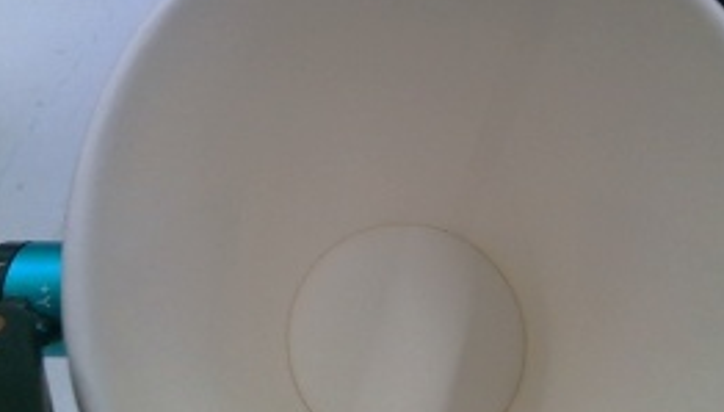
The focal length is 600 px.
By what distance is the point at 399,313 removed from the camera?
0.396 feet

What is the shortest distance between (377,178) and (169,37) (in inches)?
1.89

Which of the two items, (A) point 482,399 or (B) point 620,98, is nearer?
(B) point 620,98

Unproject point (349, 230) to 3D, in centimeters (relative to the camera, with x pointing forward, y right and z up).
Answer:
(12.3, -0.3, -0.5)

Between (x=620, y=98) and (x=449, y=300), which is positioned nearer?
(x=620, y=98)

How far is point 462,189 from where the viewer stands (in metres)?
0.11

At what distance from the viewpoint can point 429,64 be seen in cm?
9.2

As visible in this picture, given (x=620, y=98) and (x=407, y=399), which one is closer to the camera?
(x=620, y=98)

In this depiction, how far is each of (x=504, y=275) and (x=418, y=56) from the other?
5.0 centimetres

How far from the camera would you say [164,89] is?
2.88 inches

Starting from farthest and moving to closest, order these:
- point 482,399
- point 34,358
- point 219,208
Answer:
1. point 482,399
2. point 219,208
3. point 34,358

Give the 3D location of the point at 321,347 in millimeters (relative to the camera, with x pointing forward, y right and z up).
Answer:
(118, -8, -28)

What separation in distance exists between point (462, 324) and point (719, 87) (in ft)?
0.21

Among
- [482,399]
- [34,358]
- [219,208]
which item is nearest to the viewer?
[34,358]

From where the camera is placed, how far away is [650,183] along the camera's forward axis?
0.263 feet

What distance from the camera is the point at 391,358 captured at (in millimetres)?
118

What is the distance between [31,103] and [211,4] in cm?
24.8

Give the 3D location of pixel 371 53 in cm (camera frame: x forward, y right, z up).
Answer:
(9.0, 0.1, 2.3)

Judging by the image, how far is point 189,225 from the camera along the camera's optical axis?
3.14 inches

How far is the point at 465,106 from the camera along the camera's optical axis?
0.10m

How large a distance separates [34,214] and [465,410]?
0.668 feet

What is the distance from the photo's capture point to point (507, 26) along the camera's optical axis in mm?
85

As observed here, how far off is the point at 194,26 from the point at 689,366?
7.3 centimetres
